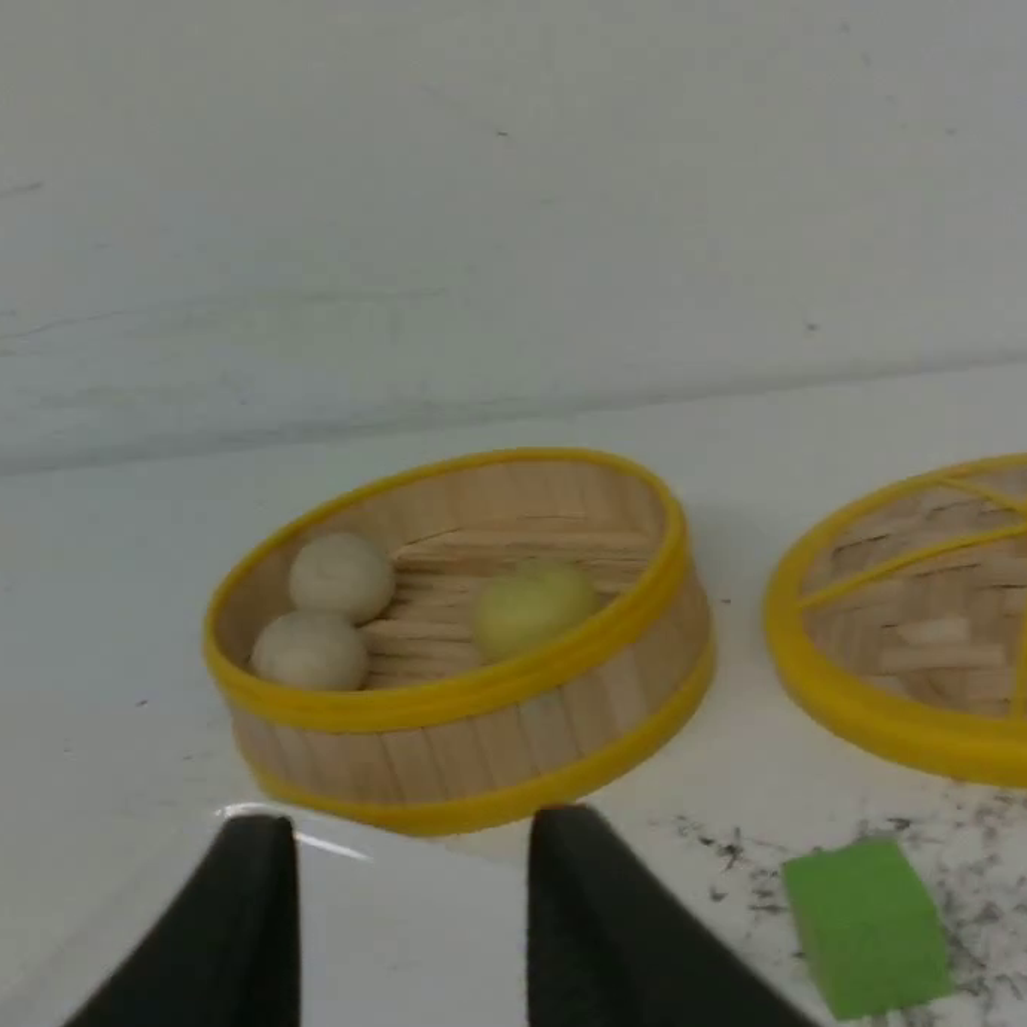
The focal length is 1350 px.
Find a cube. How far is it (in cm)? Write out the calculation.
Pixel: (865, 913)
Opposite edges: (802, 946), (935, 910)
Size in pixels = sqrt((935 - 802)^2 + (946 - 910)^2) = 138 px
Physical size ≈ 3.8 cm
Depth = focal length * physical size / size in pixels = 1350 * 3.8 / 138 = 37.2 cm
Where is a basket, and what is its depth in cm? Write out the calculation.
Pixel: (468, 741)
Opposite edges: (232, 723), (693, 566)
Size in pixels = sqrt((693 - 232)^2 + (723 - 566)^2) = 487 px
Physical size ≈ 20.0 cm
Depth = focal length * physical size / size in pixels = 1350 * 20.0 / 487 = 55.4 cm
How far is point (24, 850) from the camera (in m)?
0.606
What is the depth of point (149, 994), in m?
0.085
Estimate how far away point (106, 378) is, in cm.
100.7
